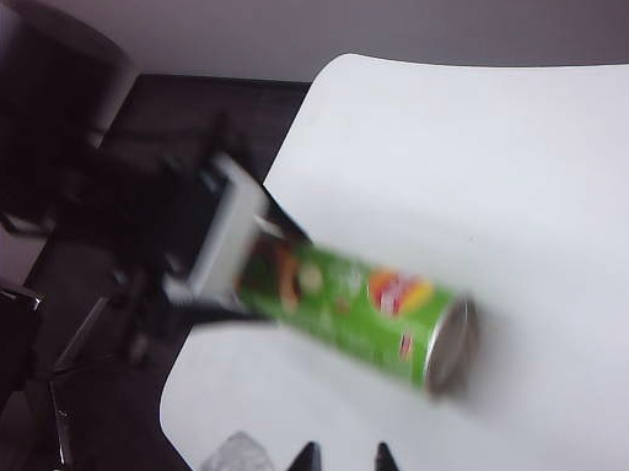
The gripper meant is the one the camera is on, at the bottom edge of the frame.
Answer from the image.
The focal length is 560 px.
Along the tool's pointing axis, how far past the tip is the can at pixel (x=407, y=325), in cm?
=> 18.0 centimeters
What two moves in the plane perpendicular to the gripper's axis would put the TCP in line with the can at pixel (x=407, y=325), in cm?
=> right: 1.1 centimeters, then down: 12.8 centimeters
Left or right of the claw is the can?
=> right
